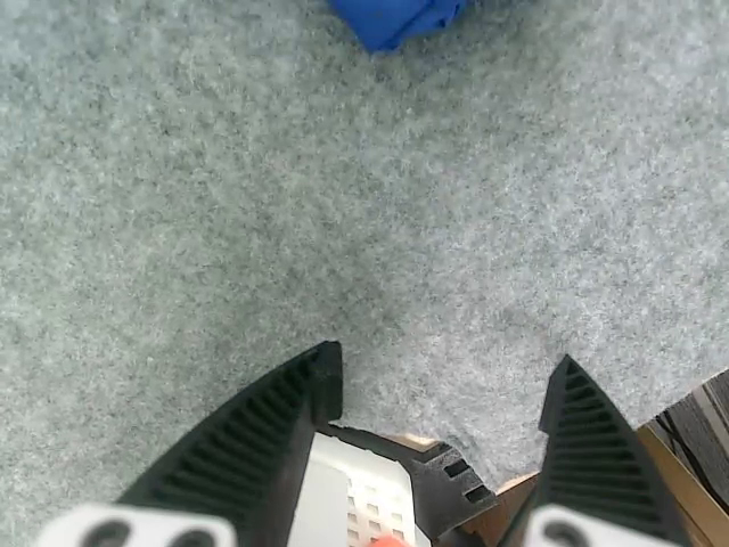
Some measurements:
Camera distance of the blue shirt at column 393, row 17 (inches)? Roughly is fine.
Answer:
6 inches
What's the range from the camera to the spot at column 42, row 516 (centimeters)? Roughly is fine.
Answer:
23 centimeters
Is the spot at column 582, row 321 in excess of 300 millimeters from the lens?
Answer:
No
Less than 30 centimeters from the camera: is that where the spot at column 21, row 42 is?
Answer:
Yes
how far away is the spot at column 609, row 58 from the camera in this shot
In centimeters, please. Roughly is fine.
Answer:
17 centimeters
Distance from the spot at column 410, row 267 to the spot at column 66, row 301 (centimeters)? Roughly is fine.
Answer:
13 centimeters
